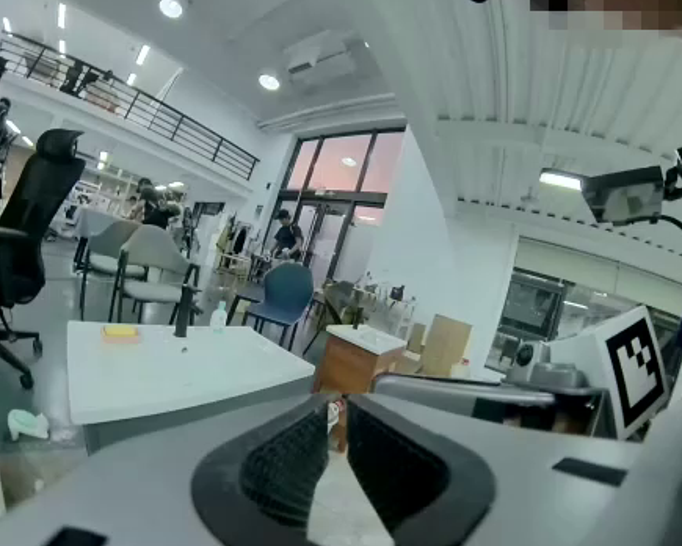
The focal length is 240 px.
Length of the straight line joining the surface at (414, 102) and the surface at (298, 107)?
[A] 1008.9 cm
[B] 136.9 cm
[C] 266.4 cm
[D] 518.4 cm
D
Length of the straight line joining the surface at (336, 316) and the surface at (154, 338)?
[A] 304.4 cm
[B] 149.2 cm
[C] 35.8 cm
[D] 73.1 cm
B
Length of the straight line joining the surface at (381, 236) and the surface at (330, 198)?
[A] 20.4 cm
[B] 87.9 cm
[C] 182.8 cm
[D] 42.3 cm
C
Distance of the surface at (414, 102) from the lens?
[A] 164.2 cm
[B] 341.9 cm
A
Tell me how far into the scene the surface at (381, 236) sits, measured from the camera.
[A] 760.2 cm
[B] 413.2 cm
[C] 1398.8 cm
B
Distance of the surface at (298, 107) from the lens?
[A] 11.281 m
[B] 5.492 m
B
